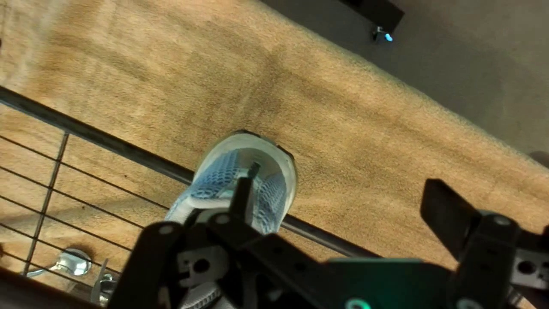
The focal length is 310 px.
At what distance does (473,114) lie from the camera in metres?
1.18

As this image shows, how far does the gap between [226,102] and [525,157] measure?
0.41 metres

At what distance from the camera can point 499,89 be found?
3.803ft

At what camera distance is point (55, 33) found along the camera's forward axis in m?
0.40

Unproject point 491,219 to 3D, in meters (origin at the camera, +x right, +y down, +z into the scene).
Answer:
(0.079, 0.024, 0.116)

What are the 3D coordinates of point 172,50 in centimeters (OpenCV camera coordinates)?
(-13.3, -13.4, 40.1)

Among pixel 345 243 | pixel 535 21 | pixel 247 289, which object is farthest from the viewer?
pixel 535 21

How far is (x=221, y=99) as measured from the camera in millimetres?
416

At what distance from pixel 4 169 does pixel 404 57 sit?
3.760ft

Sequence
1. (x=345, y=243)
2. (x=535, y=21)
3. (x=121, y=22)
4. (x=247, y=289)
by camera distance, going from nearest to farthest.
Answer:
1. (x=247, y=289)
2. (x=345, y=243)
3. (x=121, y=22)
4. (x=535, y=21)

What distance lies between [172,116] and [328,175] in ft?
0.74

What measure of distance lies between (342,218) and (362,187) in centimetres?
5.6

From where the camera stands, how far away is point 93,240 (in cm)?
47.1

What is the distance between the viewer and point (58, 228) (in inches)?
18.39

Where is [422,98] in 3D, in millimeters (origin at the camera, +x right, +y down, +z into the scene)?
(191, -74, 412)

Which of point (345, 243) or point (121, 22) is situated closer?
point (345, 243)

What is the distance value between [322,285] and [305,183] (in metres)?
0.36

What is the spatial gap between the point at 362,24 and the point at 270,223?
1080mm

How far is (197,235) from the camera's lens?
114 mm

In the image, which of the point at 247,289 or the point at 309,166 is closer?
the point at 247,289

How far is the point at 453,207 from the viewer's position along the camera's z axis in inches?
5.14

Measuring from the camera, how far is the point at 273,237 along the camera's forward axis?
0.318 ft

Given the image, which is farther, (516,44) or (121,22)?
(516,44)
